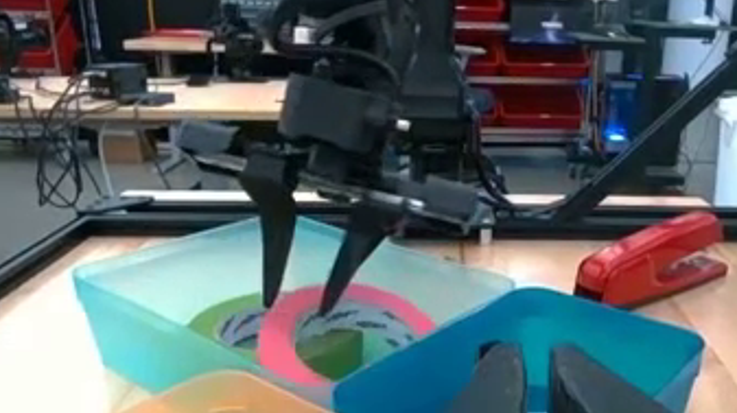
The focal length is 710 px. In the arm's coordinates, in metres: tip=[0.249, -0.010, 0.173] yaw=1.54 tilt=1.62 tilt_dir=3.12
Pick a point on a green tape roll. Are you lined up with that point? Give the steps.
Green tape roll: pixel (224, 315)
Where the gripper would land, going straight down: below the image
Gap right in the image ~ -0.189 m
Gap up in the image ~ 0.375 m
Image right, in the arm's axes = (cos(yaw), sin(yaw)) = (cos(1.54), sin(1.54)) = (0.031, 1.000)
Image up, in the arm's axes = (-sin(yaw), cos(yaw)) = (-1.000, 0.031)
Move = gap right * image right + gap up * image up = -0.189 * (0.031, 1.000) + 0.375 * (-1.000, 0.031) = (-0.381, -0.177) m
New position = tip + move = (0.249, -0.010) + (-0.381, -0.177) = (-0.132, -0.187) m
Length of the move = sqrt((-0.381)**2 + (-0.177)**2) = 0.420 m
Lined up (within 0.02 m)? 0.420 >= 0.02, so no
